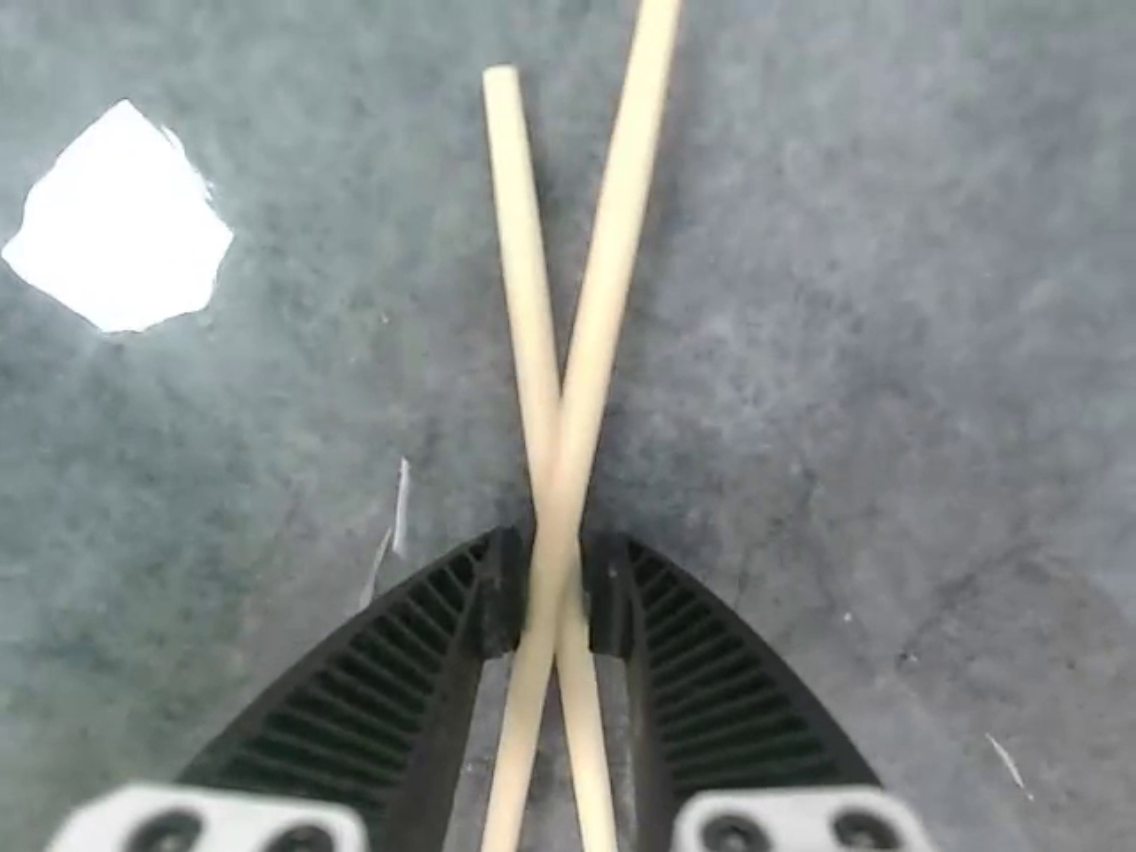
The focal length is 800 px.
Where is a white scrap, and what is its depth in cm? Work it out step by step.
Position in the image: (123, 219)
Opposite edges: (73, 311), (186, 151)
Apparent size = √((186 - 73)² + (311 - 151)²) = 196 px
Real size ≈ 2.7 cm
Depth = focal length × real size / apparent size = 800 × 2.7 / 196 = 11.0 cm
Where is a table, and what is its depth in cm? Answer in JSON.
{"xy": [925, 355], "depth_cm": 11.1}
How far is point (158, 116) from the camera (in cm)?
10.1
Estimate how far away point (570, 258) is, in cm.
10.7
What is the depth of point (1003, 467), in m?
0.116
